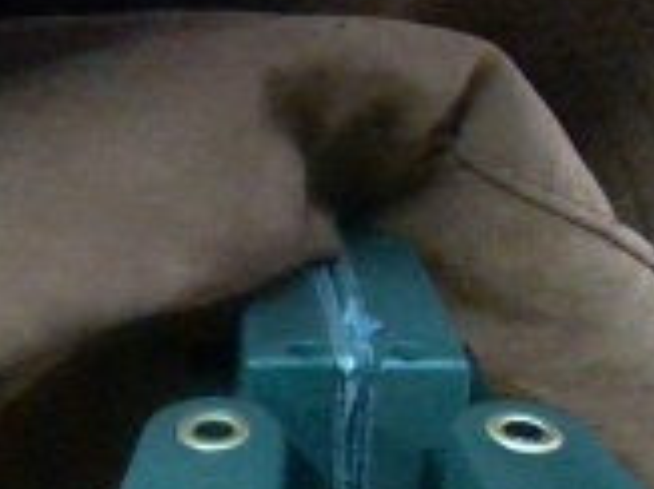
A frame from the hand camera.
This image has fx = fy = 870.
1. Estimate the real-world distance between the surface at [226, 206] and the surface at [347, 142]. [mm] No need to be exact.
25
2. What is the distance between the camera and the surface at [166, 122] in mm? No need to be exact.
88
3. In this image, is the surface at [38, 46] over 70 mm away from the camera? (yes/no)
Yes.
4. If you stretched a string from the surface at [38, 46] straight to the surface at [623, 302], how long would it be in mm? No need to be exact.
75
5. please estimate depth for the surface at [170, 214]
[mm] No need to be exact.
86
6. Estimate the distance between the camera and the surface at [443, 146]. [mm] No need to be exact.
119
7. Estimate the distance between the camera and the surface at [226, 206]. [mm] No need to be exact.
91
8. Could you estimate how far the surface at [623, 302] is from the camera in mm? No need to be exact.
109
